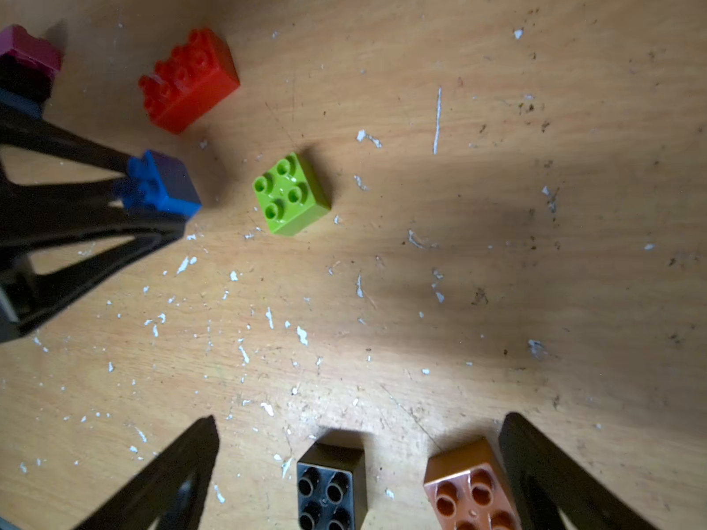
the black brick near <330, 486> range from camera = 145 mm
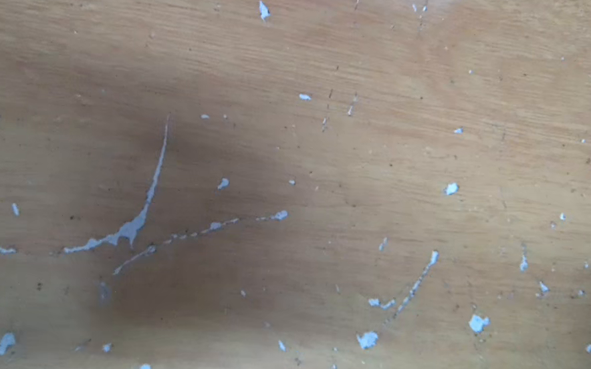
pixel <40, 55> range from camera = 156 mm
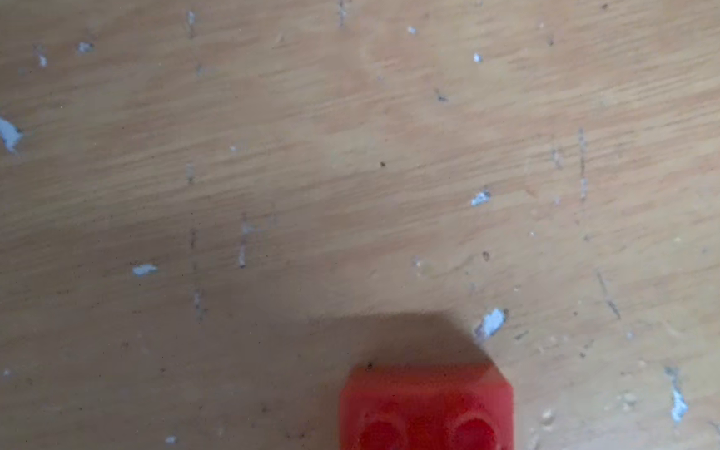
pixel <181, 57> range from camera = 121 mm
